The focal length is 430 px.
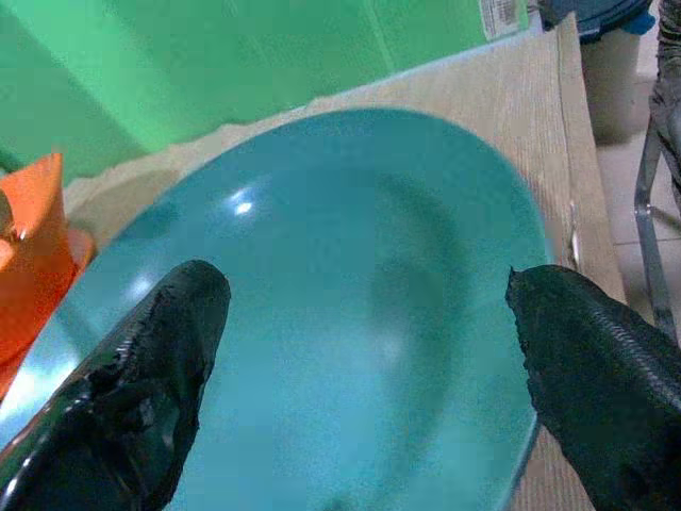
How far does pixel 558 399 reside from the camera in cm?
8.0

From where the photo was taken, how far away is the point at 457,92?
246mm

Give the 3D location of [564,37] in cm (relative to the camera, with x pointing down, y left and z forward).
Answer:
(-11.5, -12.1, 23.3)

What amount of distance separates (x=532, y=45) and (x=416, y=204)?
0.456 ft

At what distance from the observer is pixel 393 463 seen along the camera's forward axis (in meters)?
0.123

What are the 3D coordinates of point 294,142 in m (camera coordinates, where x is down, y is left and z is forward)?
(-0.058, 0.025, 0.232)

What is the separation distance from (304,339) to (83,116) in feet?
1.123

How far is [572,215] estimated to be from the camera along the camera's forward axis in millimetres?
161

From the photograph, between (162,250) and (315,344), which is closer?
(315,344)

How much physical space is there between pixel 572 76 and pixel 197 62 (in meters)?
0.249

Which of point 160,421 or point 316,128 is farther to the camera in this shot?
point 316,128

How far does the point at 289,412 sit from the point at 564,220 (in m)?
0.122

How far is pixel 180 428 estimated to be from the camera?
71 millimetres

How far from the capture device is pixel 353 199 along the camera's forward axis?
0.205 m

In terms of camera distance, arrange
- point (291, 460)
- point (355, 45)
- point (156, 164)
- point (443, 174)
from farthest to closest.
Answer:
point (156, 164)
point (355, 45)
point (443, 174)
point (291, 460)

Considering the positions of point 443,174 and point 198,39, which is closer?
point 443,174

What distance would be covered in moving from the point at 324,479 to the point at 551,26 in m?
0.262

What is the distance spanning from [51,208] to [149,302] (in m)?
0.227

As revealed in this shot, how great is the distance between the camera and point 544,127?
0.200 meters

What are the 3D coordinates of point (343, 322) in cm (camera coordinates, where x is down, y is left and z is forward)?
(2.8, -0.1, 16.6)

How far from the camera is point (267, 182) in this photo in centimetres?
23.9

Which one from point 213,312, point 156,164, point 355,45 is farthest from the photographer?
point 156,164

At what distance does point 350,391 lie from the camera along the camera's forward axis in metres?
0.146
